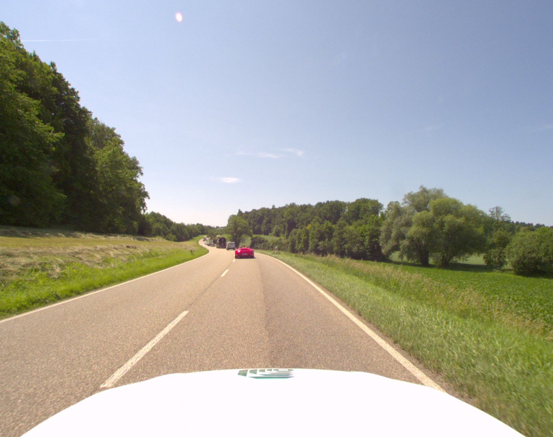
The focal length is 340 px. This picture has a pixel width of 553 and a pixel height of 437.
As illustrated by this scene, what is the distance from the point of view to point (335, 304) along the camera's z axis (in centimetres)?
806

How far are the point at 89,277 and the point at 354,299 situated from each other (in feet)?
38.9

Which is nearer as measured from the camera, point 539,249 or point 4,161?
point 4,161

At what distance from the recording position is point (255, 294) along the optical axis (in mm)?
9761

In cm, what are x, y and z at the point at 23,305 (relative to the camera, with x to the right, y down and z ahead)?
(-633, 215, 809)

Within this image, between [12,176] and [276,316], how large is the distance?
30.5 metres

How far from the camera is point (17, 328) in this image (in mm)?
6018

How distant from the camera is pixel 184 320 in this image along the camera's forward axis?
644cm

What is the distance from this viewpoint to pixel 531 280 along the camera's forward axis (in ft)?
215

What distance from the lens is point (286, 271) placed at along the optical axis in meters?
17.6

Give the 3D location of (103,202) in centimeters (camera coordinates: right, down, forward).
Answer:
(-2427, -219, 4656)

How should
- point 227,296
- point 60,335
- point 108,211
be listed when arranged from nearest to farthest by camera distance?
point 60,335 < point 227,296 < point 108,211

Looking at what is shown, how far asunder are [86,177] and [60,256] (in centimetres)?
3294

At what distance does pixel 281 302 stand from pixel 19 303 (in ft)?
21.3

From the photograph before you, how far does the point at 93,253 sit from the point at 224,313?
612 inches

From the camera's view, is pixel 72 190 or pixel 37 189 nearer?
pixel 37 189

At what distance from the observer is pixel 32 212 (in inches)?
1202

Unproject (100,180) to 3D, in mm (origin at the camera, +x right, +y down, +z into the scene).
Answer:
(-23908, -4969, 45339)

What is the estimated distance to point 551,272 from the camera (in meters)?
76.0

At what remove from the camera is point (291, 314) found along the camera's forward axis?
704 cm

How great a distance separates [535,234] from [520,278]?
1475cm

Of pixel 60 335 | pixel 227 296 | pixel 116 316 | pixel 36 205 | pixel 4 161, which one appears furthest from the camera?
pixel 36 205

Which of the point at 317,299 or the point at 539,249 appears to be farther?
the point at 539,249
